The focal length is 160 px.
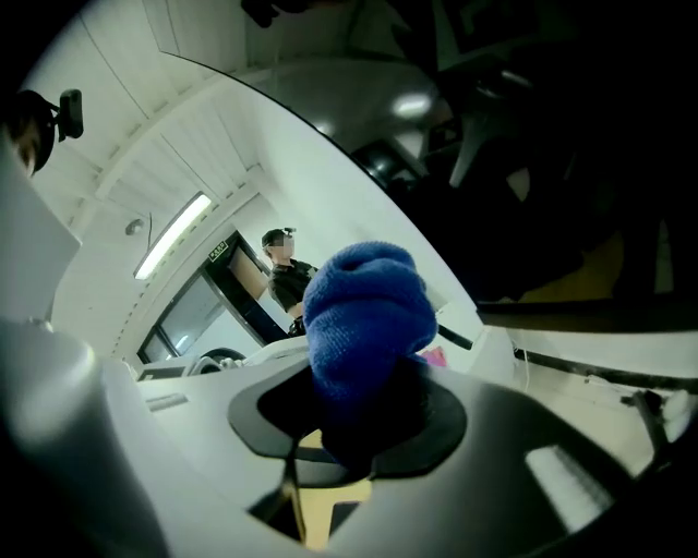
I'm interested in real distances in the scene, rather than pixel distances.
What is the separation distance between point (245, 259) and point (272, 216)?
899 millimetres

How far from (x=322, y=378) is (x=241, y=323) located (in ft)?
9.299

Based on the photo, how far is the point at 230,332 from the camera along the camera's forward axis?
223.6cm

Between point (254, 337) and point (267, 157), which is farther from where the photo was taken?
point (254, 337)

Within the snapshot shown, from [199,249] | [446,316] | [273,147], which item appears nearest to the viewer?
[446,316]

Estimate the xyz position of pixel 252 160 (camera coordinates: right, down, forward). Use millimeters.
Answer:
(-1323, -1552, 1771)

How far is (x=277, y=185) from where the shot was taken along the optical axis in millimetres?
1952

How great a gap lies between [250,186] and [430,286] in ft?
8.748

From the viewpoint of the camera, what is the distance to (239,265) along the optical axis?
2536mm

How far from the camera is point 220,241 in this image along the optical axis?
2.205 metres

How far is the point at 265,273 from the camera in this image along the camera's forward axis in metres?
2.499

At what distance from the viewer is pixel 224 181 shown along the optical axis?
1.682m

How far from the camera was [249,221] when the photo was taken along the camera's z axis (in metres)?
2.139

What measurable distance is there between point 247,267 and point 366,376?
3.028 m

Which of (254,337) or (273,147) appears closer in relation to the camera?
(273,147)

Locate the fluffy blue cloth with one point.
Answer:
(364, 316)

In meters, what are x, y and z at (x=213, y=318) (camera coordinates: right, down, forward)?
(-2.270, 0.712, 2.226)

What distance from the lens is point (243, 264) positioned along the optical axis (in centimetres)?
251.8
